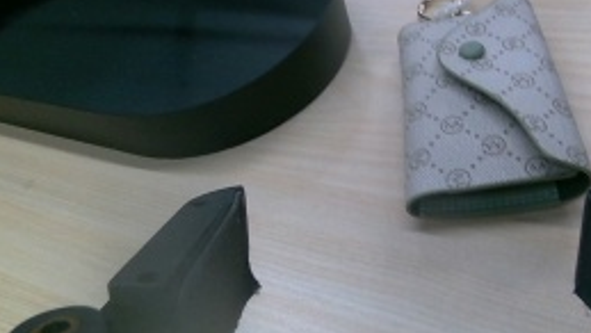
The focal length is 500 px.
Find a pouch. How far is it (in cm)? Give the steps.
Position in the image: (491, 137)
Edges: (406, 141), (561, 88)
Span in pixels = sqrt((561 - 406)**2 + (141 - 88)**2) = 164 px
Actual span ~ 6.2 cm
Depth = focal length * actual span / span in pixels = 500 * 6.2 / 164 = 18.9 cm
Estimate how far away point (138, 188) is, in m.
0.232
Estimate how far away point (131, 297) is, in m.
0.067
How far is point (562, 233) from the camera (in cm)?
17.6
